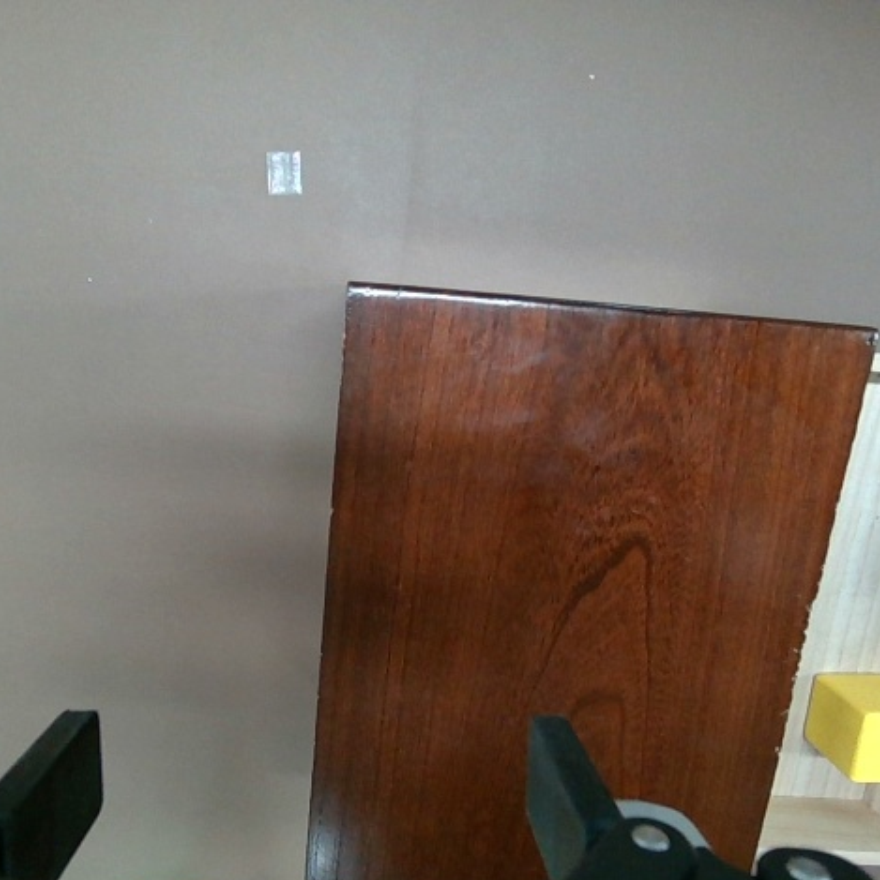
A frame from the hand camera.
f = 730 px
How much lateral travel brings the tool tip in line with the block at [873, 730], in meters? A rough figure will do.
Right: 0.33 meters
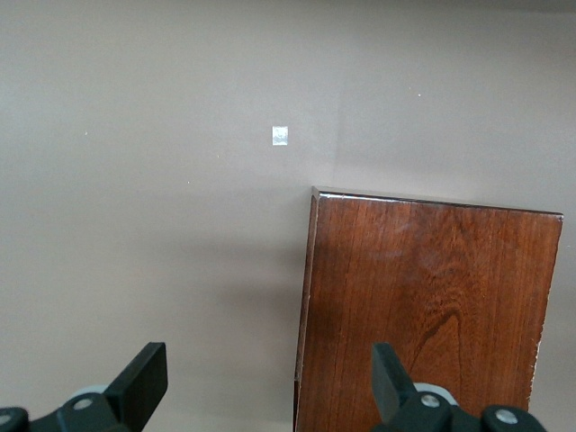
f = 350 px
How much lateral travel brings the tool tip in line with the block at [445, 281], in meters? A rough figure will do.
Right: 0.17 meters
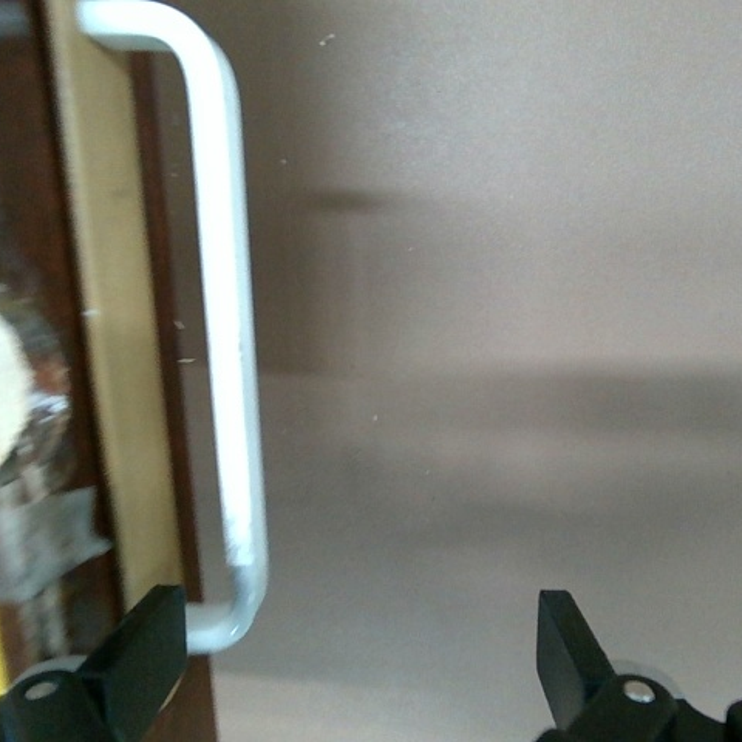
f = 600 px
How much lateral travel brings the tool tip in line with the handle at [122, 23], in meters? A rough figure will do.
Left: 0.05 meters
